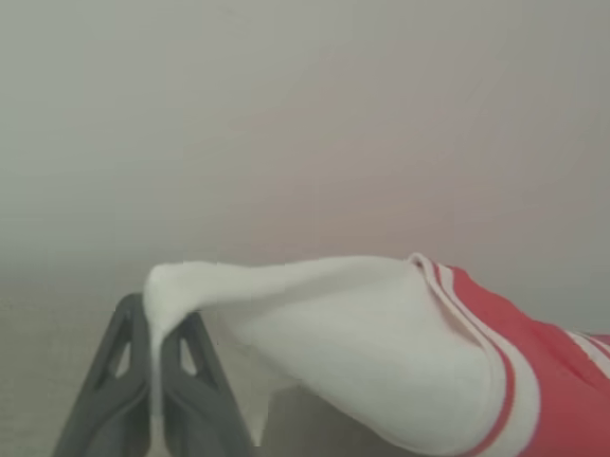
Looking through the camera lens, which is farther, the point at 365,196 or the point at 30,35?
the point at 365,196

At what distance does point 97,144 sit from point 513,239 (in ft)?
1.205

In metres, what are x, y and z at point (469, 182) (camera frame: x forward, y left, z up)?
(0.472, -0.131, 0.037)

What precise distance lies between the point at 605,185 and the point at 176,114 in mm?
362

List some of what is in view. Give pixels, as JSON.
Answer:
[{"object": "garment", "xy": [566, 435]}]

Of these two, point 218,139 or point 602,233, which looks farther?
point 602,233

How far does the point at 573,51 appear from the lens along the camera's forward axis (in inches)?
17.14

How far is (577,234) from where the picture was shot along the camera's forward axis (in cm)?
51.7

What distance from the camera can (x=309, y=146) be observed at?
431mm

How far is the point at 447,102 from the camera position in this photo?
1.426 feet

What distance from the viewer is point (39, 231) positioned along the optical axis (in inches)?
16.59

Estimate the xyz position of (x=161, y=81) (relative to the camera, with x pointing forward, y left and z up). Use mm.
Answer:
(385, 107, 111)

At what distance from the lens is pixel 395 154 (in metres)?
0.447

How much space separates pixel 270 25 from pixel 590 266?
36.8 centimetres

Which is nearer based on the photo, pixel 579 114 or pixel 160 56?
pixel 160 56

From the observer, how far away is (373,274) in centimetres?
16.3

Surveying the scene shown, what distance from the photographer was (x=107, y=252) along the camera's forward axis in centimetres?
44.2

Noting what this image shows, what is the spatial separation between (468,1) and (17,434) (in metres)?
0.395
